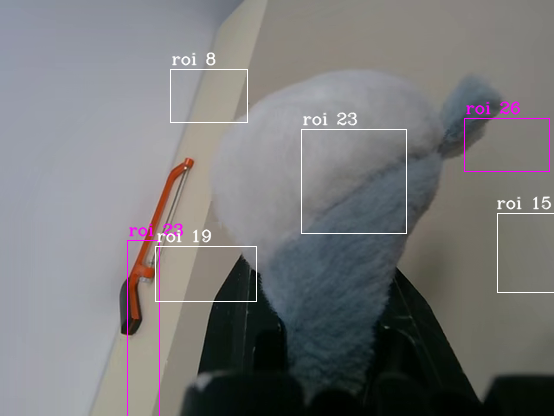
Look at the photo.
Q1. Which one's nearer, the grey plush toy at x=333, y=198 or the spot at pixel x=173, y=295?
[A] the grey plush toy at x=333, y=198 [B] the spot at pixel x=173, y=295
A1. A

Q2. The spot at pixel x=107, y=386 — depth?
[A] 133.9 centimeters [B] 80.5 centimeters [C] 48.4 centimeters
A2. C

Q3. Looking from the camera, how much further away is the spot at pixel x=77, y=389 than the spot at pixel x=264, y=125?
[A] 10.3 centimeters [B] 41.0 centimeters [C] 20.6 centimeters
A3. B

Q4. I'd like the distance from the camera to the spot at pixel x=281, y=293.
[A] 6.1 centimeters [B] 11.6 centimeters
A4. A

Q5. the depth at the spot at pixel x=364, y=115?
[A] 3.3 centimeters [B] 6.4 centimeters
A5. B

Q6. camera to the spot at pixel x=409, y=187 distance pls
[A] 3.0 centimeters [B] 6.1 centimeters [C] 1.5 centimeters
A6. B

